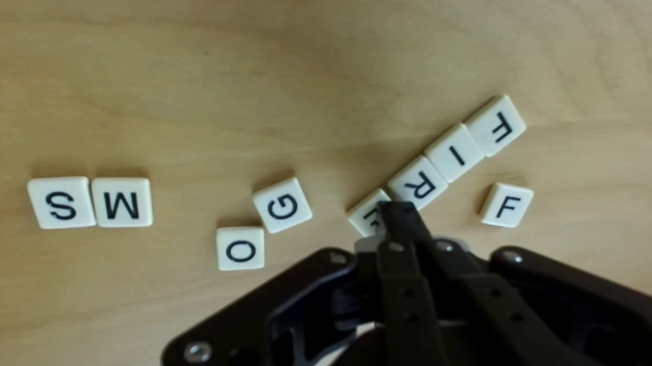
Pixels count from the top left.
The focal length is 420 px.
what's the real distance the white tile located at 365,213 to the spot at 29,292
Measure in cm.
13.6cm.
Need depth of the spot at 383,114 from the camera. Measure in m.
0.155m.
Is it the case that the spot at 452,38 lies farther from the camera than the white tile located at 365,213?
Nope.
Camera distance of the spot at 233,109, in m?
0.144m.
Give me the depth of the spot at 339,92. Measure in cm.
14.8cm.
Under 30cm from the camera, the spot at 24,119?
Yep.
